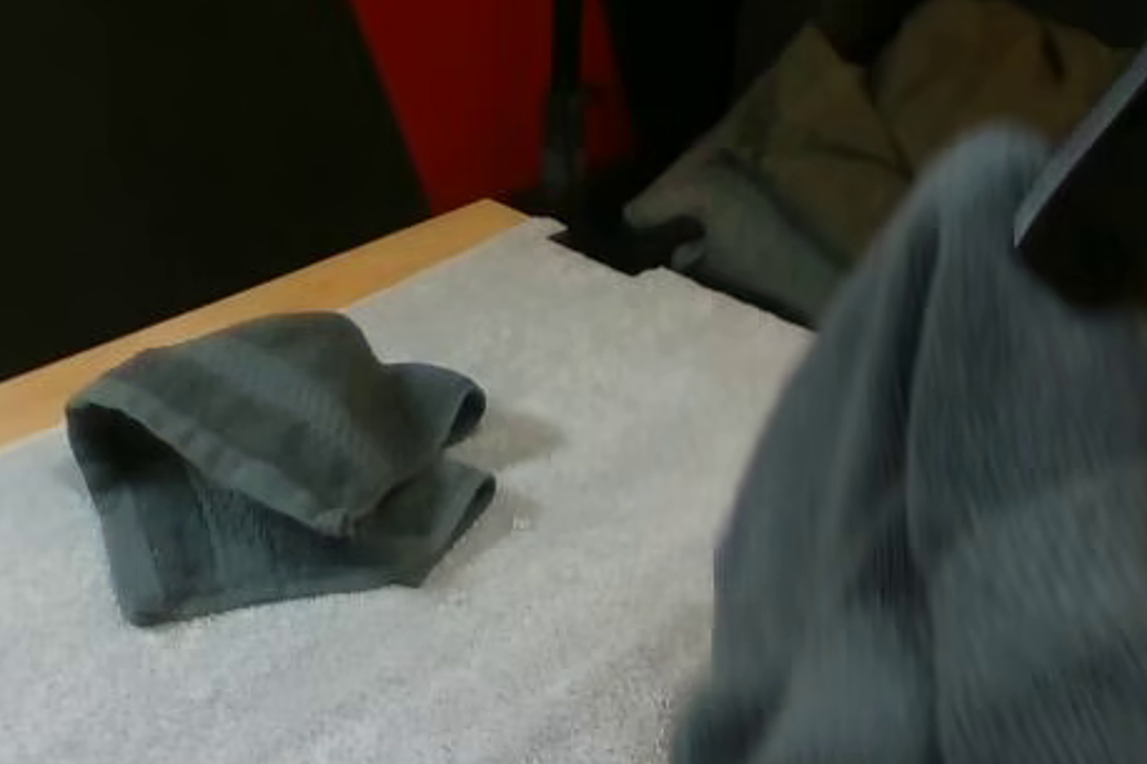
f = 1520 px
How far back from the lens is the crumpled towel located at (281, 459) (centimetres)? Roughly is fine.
59
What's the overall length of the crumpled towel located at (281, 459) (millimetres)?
172
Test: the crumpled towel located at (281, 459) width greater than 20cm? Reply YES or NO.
NO
